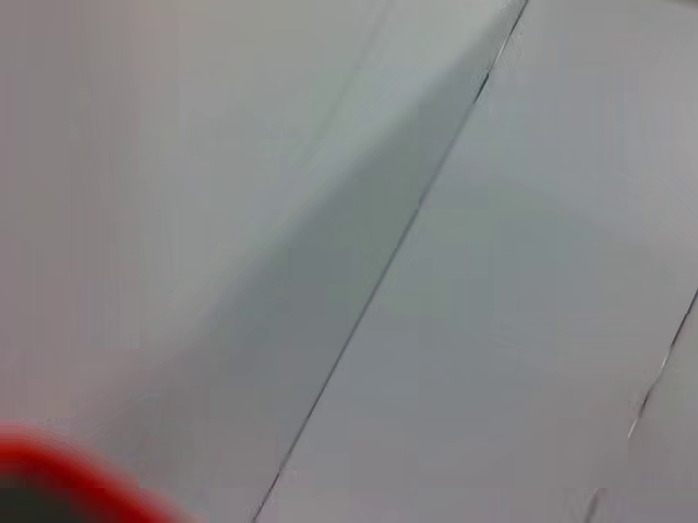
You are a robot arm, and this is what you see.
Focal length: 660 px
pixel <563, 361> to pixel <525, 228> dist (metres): 0.189
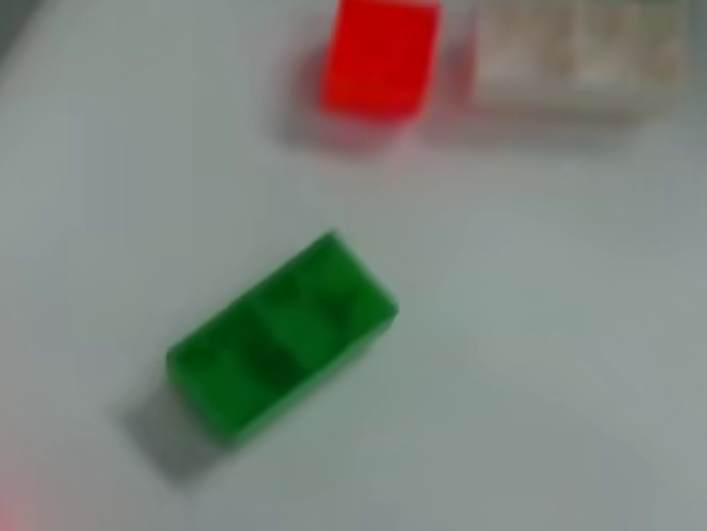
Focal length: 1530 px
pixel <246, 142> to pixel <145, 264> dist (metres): 0.026
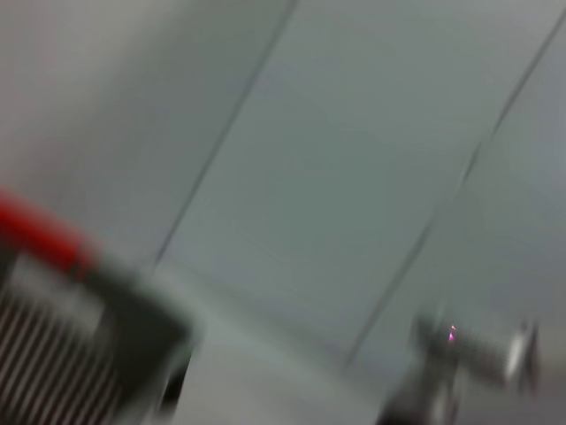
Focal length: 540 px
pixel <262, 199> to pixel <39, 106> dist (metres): 0.488
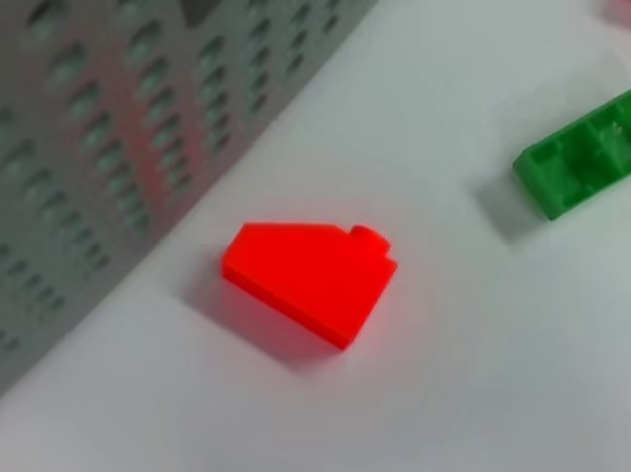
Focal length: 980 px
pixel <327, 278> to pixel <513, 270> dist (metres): 0.045
